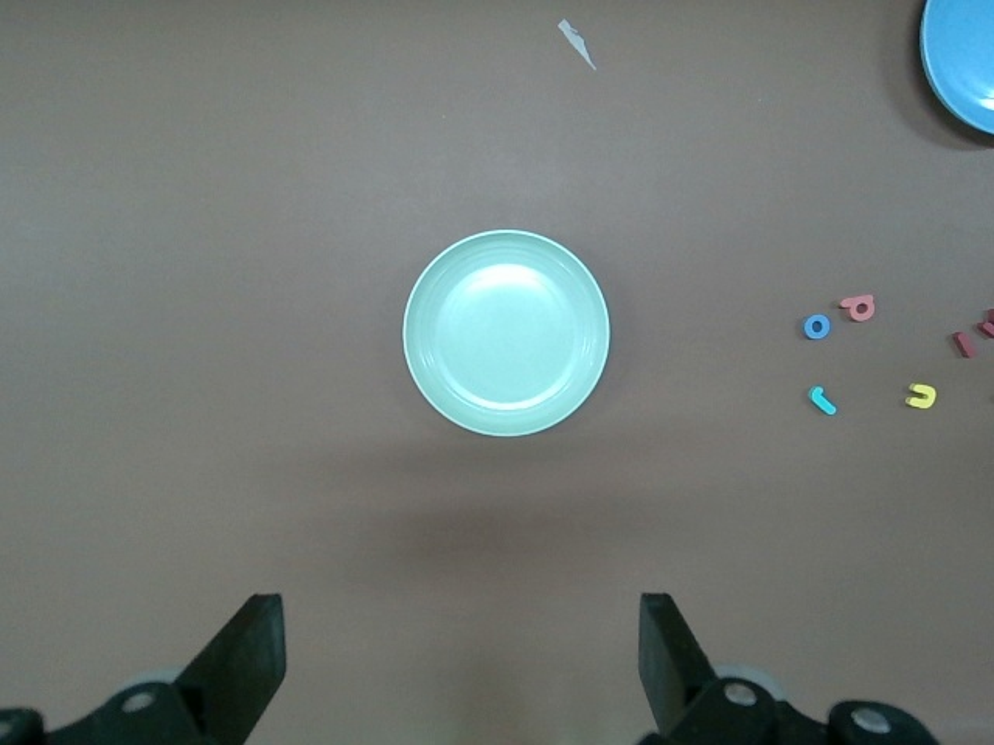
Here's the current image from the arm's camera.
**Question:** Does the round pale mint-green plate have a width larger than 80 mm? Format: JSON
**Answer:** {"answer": true}

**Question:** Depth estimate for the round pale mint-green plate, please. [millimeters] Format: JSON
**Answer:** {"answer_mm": 595}

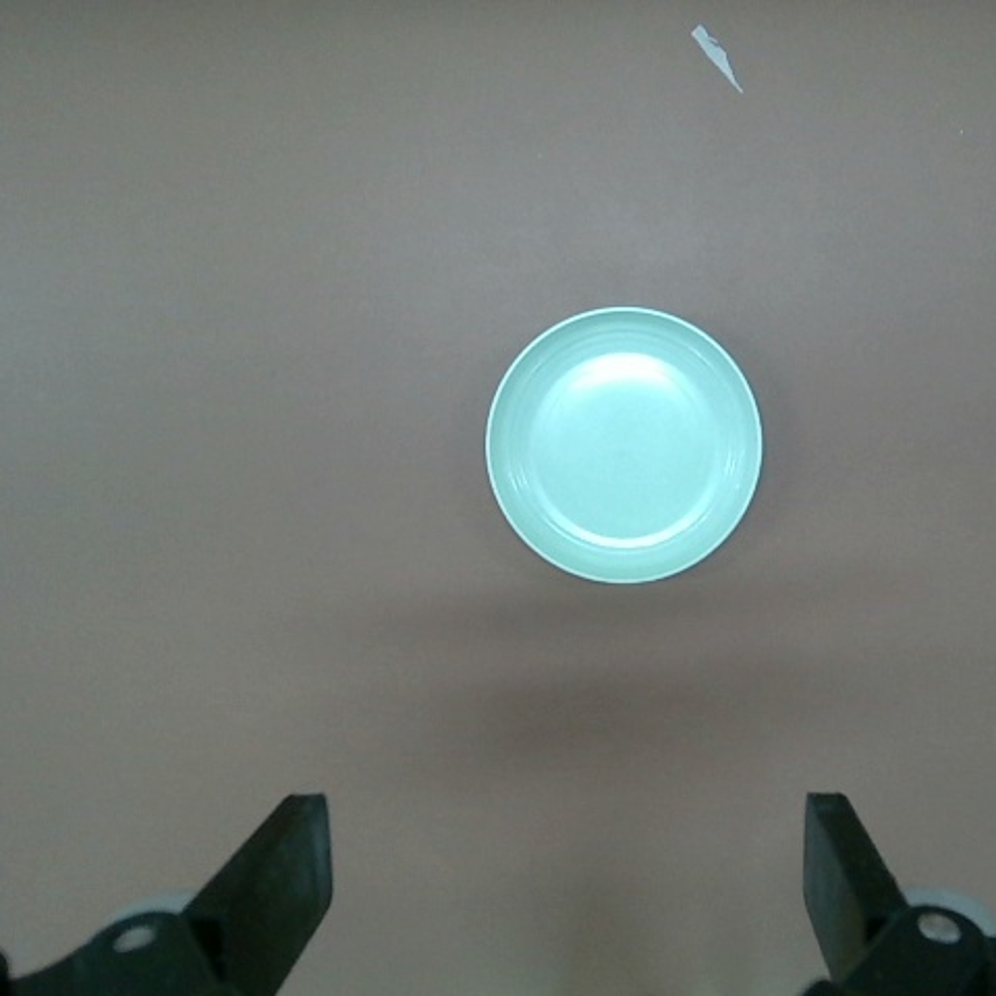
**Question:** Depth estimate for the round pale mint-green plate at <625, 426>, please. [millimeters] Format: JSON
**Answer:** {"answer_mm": 595}

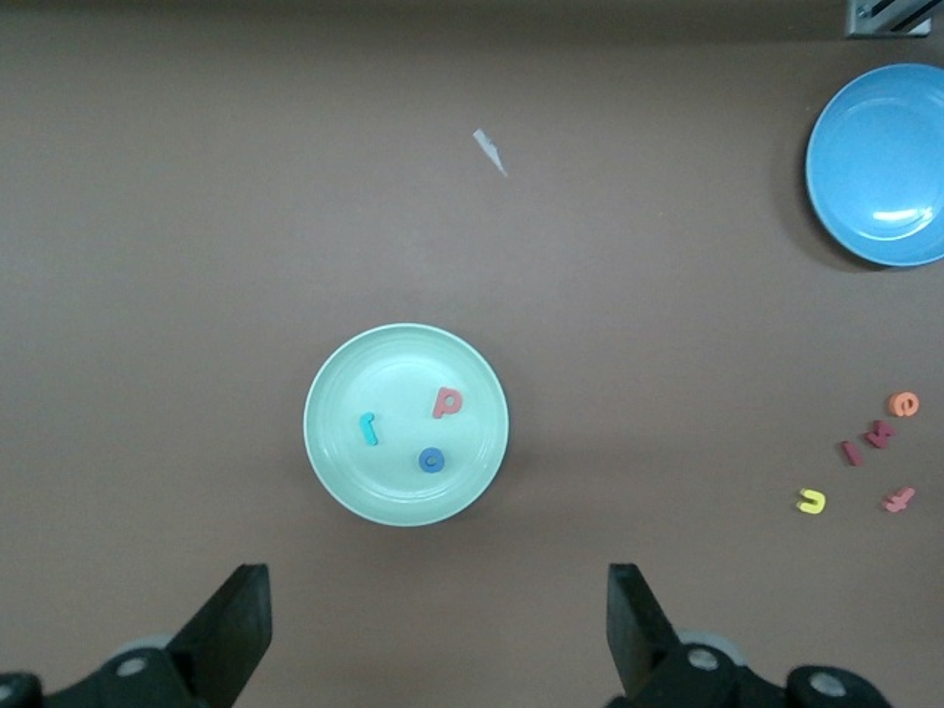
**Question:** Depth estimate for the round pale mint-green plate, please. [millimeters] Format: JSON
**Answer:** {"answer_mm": 570}

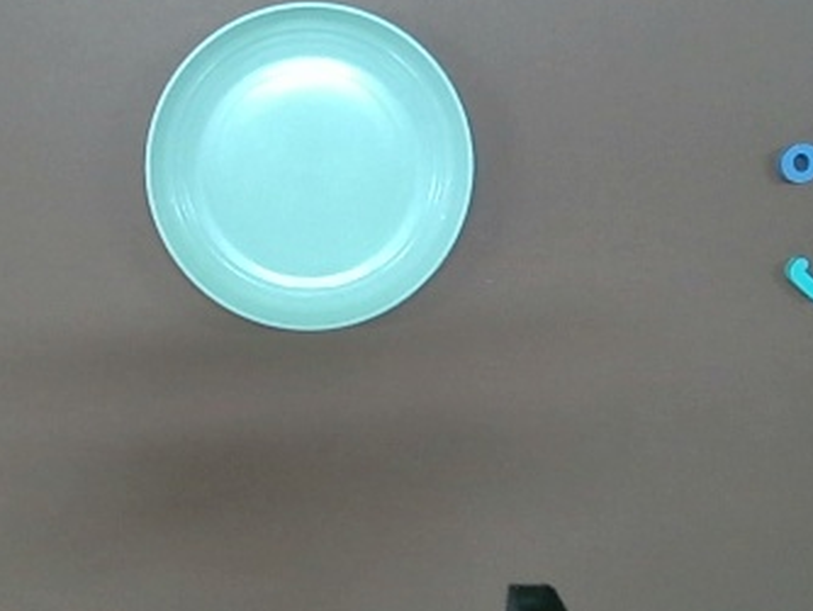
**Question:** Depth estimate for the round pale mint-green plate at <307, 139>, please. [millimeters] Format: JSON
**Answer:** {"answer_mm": 587}

